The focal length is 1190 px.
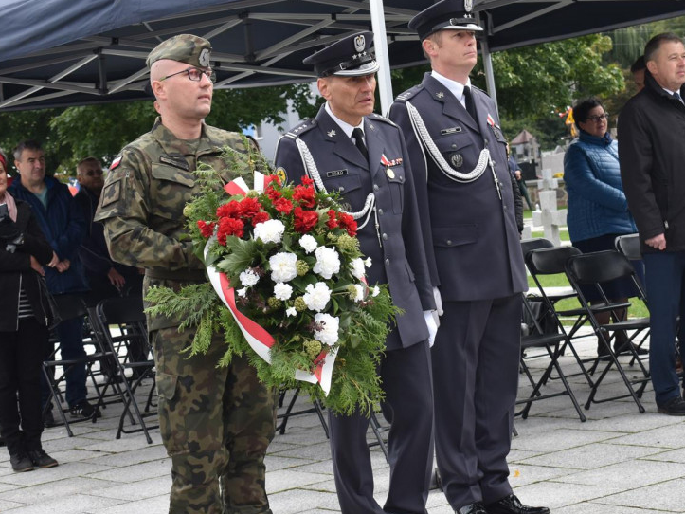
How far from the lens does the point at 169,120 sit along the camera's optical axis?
169 inches

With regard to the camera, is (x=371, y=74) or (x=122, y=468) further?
(x=122, y=468)

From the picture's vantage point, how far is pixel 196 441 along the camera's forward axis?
4.09 metres

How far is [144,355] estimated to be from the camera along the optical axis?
31.4 ft

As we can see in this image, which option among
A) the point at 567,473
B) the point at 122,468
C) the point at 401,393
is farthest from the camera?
the point at 122,468

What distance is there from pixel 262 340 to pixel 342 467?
94 cm

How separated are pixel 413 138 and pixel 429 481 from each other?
151cm

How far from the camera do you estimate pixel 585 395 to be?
8.26 meters

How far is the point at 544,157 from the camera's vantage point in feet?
220

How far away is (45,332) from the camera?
24.7 ft

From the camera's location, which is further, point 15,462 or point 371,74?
point 15,462

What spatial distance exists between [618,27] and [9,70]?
17.4ft

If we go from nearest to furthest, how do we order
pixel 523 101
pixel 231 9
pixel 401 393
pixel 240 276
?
pixel 240 276 < pixel 401 393 < pixel 231 9 < pixel 523 101

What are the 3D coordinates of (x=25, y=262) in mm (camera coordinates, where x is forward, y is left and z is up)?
(7457, 1986, -32)

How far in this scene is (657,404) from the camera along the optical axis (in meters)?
7.39

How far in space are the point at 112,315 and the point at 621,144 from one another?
12.5ft

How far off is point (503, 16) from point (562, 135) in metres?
68.5

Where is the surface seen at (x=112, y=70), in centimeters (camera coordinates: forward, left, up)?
(1176, 228, 184)

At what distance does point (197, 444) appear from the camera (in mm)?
4081

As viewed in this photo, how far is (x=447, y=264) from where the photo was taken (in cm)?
521

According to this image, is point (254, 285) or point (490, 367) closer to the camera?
point (254, 285)

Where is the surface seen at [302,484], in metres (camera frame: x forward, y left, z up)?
(6.33, 0.21, -1.21)

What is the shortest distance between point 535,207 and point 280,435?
41915mm
